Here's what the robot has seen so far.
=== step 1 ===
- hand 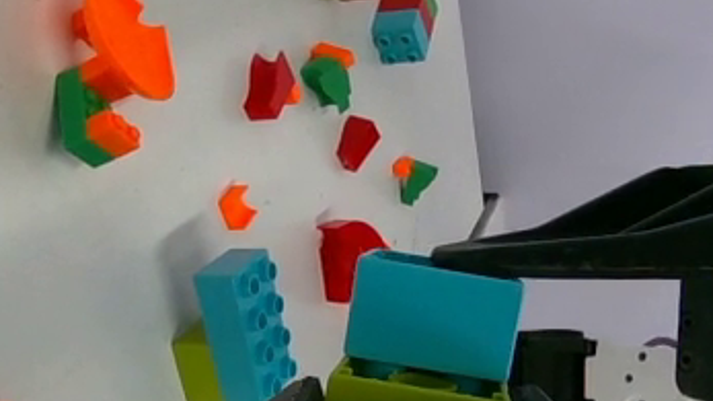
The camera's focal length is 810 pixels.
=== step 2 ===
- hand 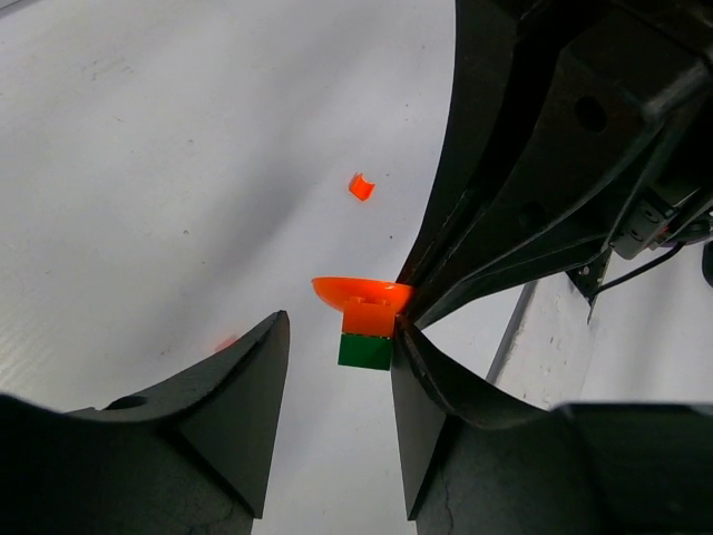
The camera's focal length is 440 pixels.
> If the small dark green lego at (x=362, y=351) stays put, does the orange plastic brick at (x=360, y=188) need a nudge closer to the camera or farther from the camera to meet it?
Closer
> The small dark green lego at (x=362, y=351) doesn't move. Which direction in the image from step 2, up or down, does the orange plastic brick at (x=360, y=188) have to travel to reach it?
Down
